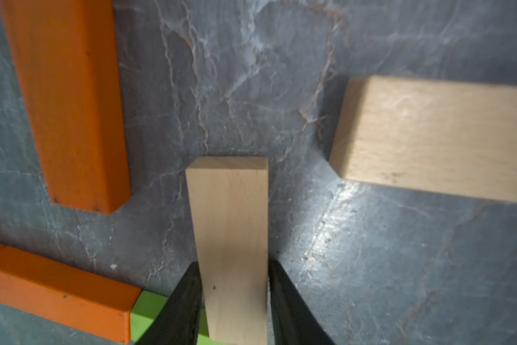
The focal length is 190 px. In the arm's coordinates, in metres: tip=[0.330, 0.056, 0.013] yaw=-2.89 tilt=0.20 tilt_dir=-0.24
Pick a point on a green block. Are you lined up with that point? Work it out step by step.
Green block: at (150, 303)
Spot straight below the gripper: (238, 277)
Error right in the image ~ -0.053 m
Error up in the image ~ -0.031 m
Image right, in the arm's axes = (cos(yaw), sin(yaw)) = (cos(-2.89), sin(-2.89)) = (-0.969, -0.249)
Image up, in the arm's axes = (-sin(yaw), cos(yaw)) = (0.249, -0.969)
Move = error right * image right + error up * image up = -0.053 * (-0.969, -0.249) + (-0.031) * (0.249, -0.969) = (0.044, 0.043) m
Target = tip + move = (0.330, 0.056) + (0.044, 0.043) = (0.374, 0.099) m
Length of the move = sqrt(0.044**2 + 0.043**2) = 0.062 m
Lined up (within 0.02 m)? 0.062 >= 0.02, so no
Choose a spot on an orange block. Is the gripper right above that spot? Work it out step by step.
Orange block: at (60, 34)
Spot straight below the gripper: (238, 277)
Error right in the image ~ -0.055 m
Error up in the image ~ 0.096 m
Image right, in the arm's axes = (cos(yaw), sin(yaw)) = (cos(-2.89), sin(-2.89)) = (-0.969, -0.249)
Image up, in the arm's axes = (-sin(yaw), cos(yaw)) = (0.249, -0.969)
Move = error right * image right + error up * image up = -0.055 * (-0.969, -0.249) + 0.096 * (0.249, -0.969) = (0.077, -0.079) m
Target = tip + move = (0.330, 0.056) + (0.077, -0.079) = (0.407, -0.023) m
Length of the move = sqrt(0.077**2 + (-0.079)**2) = 0.110 m
Lined up (within 0.02 m)? 0.110 >= 0.02, so no
